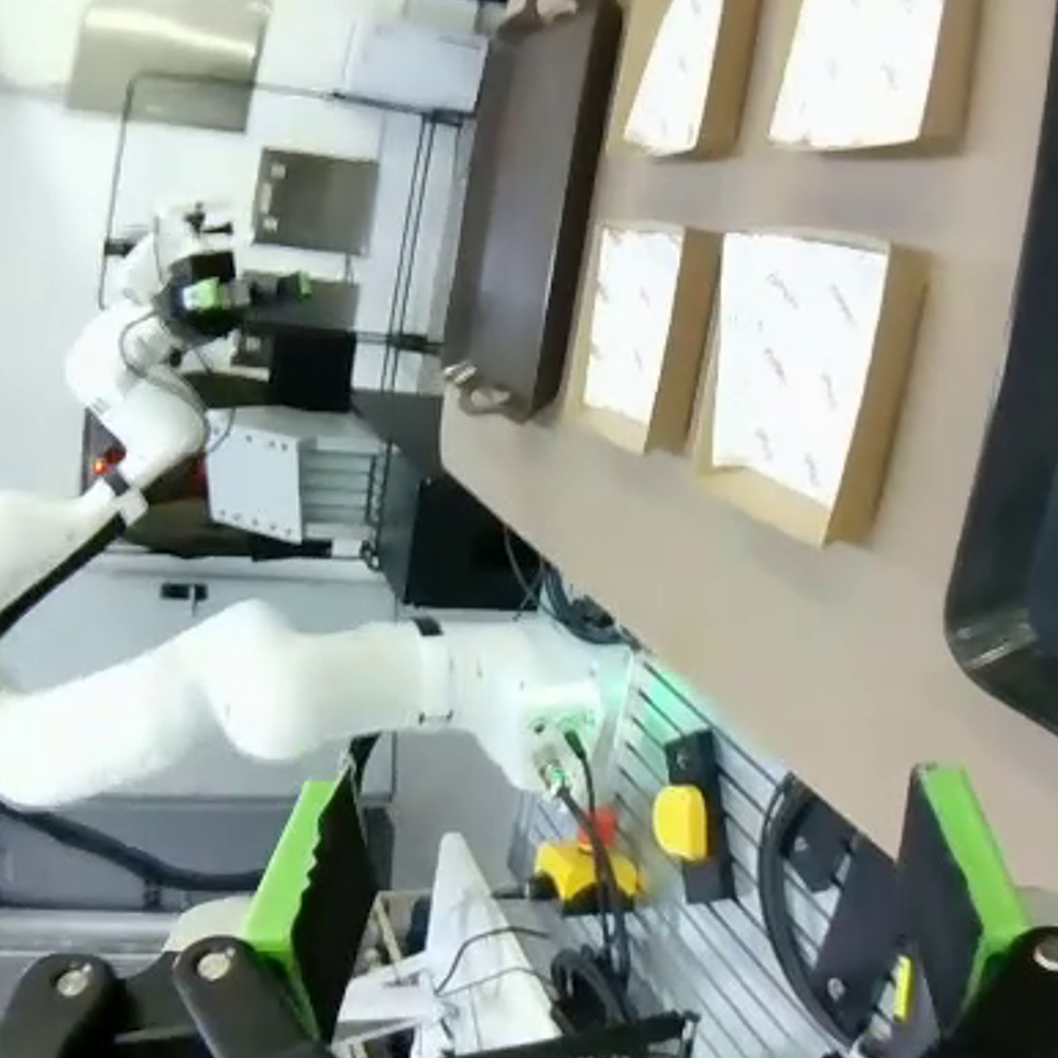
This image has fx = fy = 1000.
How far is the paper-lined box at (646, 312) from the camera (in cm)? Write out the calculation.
Physical size ≈ 14.5 cm
Edges: (624, 446), (661, 230)
Apparent size = √((661 − 624)² + (446 − 230)²) = 219 px
Depth = focal length × physical size / apparent size = 1000 × 14.5 / 219 = 66.2 cm
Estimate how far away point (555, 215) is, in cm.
83.6
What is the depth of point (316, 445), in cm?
193.5
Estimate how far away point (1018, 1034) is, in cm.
8.6
